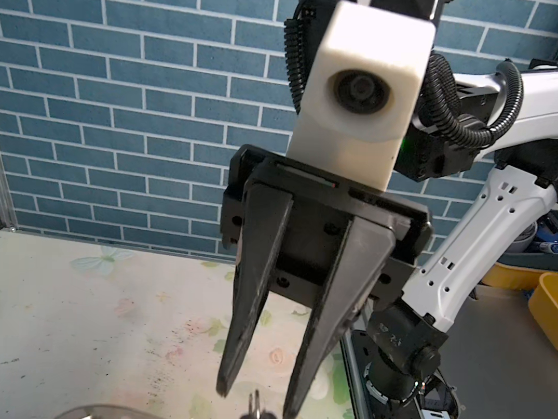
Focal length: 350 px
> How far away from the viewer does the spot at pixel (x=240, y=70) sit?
About 62.4 cm from the camera.
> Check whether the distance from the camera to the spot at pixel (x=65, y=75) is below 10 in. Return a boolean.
False
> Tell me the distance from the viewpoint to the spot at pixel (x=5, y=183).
Estimated at 71.2 cm.
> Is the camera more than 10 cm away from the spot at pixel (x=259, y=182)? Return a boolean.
True
